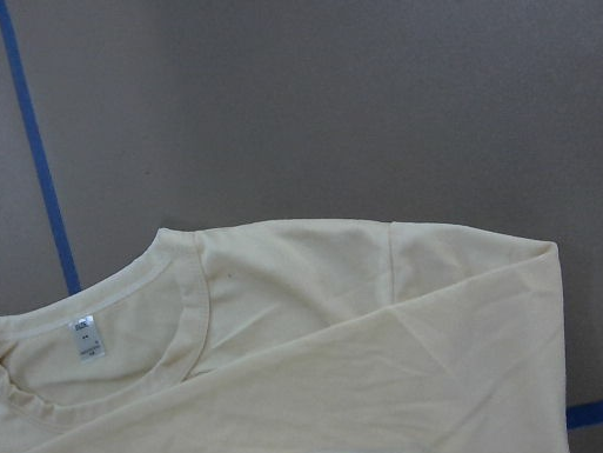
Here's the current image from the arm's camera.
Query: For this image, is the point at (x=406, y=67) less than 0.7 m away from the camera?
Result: yes
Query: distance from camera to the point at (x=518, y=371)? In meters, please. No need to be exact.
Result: Looks like 0.25 m.
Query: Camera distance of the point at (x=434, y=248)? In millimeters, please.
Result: Approximately 259 mm.
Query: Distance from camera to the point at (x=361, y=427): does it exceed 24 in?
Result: no
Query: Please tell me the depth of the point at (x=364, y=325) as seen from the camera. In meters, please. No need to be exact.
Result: Somewhere near 0.27 m.
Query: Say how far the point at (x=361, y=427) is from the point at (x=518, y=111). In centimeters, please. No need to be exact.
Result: Looks like 17 cm.
